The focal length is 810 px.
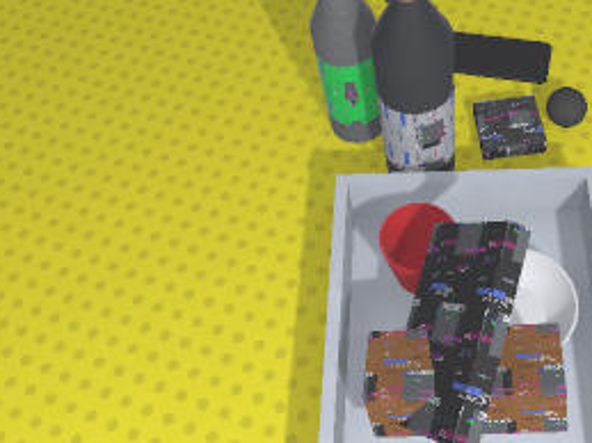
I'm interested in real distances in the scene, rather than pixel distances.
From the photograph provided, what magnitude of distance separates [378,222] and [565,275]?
0.234m

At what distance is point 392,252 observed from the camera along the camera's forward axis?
91.3 centimetres

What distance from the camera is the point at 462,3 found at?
3.759 feet

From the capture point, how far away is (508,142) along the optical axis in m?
0.975

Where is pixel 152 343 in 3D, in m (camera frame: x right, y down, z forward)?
(-0.157, 0.135, 0.953)

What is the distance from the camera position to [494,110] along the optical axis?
1004 mm

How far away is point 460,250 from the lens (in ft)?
2.544

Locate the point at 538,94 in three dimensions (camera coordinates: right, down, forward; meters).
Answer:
(0.324, -0.168, 1.037)

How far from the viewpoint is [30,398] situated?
946 millimetres

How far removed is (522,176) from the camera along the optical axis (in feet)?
2.922

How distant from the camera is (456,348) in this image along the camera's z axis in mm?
729
